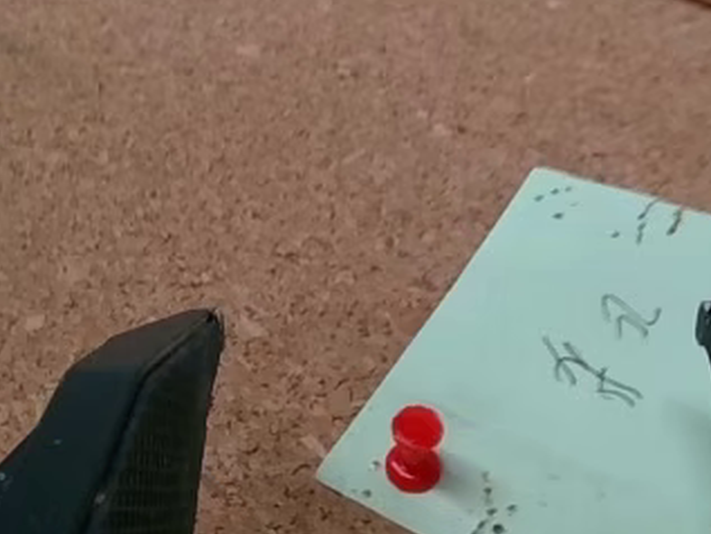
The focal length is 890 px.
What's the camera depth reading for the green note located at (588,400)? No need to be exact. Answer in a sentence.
The distance from the camera to the green note located at (588,400) is 13 cm.

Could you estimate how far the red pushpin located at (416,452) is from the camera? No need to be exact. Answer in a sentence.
The distance between the lens and the red pushpin located at (416,452) is 11 cm.

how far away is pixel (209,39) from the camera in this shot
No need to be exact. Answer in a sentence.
The camera sees pixel (209,39) at a depth of 21 cm.

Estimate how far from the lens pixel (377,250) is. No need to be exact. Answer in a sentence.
The depth of pixel (377,250) is 15 cm.

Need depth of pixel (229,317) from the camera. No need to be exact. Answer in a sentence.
The range from the camera to pixel (229,317) is 14 cm.

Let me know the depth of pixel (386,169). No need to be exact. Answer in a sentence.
The distance between the lens and pixel (386,169) is 17 cm.

